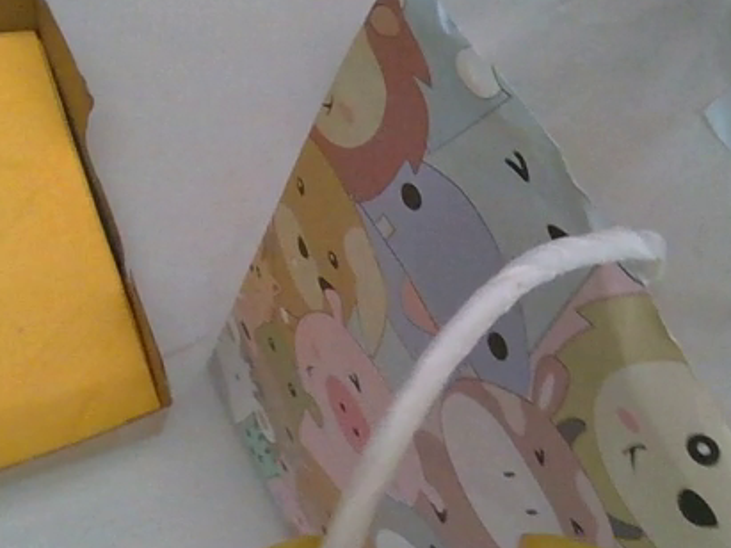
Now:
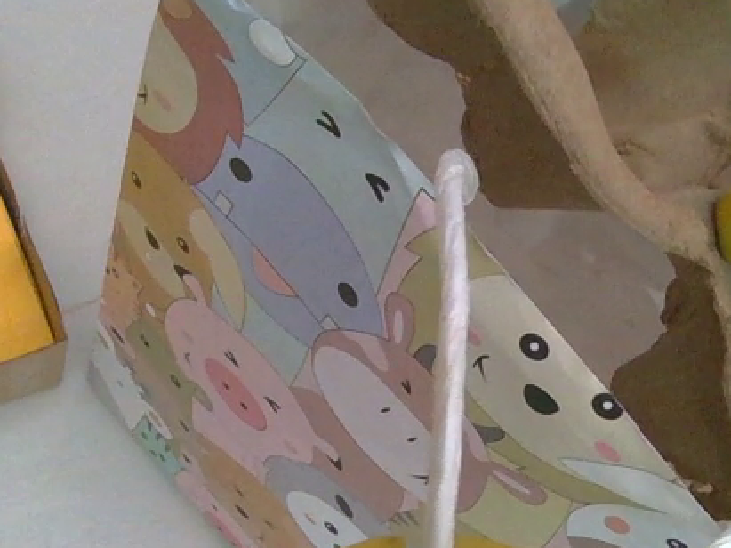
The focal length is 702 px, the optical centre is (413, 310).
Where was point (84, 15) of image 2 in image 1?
[188, 37]
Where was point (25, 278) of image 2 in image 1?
[130, 327]
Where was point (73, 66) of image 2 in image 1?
[177, 93]
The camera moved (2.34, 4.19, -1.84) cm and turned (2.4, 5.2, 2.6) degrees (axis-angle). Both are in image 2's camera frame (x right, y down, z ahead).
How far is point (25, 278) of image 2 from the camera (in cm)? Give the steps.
Match in image 1: (130, 327)
Lens distortion: small
Without the rotation = (130, 327) rotated by (-2.4, -5.2, -2.6) degrees = (54, 373)
Parallax in y = 373 - 278 = 95 px
Pixels from centre = 373 - 310 = 63 px
Depth = (focal length * move down - pixels from centre * move ahead) / parallax = (702 * 4.19 - 63 * (-1.84)) / 95 = (2941.38 - (-115.92)) / 95 = 3057.3 / 95 = 32.2 cm
